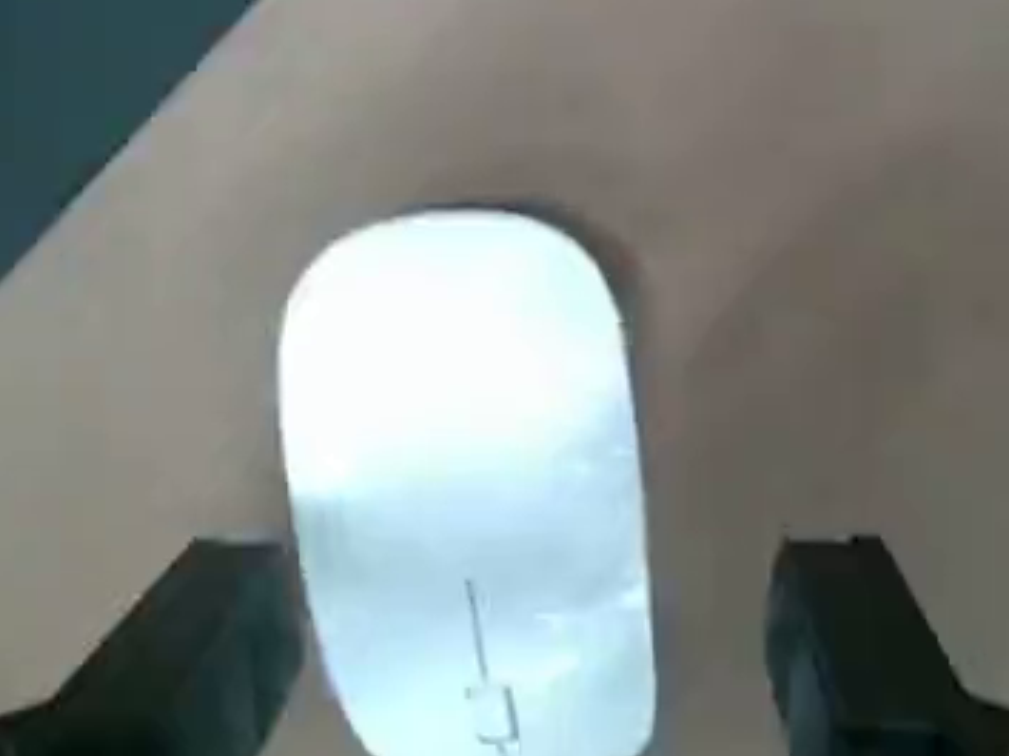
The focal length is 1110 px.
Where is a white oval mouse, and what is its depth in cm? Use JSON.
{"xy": [457, 423], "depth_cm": 17.6}
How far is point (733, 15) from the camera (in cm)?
17.9
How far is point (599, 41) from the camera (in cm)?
18.2
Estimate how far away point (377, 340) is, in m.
0.176
